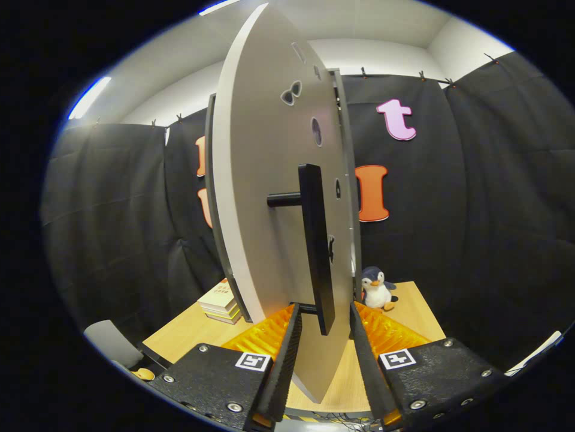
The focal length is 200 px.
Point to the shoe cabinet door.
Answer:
(257, 198)

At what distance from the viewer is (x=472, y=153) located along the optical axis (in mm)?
648

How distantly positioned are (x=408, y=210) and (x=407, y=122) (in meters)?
0.576

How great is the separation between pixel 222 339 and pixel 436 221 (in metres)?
1.200

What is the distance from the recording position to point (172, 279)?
3.967ft

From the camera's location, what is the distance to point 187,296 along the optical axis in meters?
1.234

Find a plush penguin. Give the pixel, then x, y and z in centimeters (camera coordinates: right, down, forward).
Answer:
[378, 288], at (33.1, 31.3, 63.2)

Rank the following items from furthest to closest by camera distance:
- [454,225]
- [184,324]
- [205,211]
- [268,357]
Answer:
[205,211] > [454,225] > [184,324] > [268,357]

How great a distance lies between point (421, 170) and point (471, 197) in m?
0.355

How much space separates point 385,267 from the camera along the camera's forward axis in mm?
952

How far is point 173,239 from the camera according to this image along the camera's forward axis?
1245 millimetres

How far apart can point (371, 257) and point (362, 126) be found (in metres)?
0.824

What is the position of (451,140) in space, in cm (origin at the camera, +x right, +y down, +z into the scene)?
(87.6, -50.9, 72.9)

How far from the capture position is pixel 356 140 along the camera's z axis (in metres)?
0.914

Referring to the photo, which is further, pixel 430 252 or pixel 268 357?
pixel 430 252

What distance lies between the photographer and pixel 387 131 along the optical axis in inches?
33.68

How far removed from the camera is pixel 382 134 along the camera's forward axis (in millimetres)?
867

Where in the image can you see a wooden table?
(412, 312)

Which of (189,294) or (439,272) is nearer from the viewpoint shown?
(439,272)

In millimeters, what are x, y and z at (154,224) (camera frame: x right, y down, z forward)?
(-972, 56, 1184)
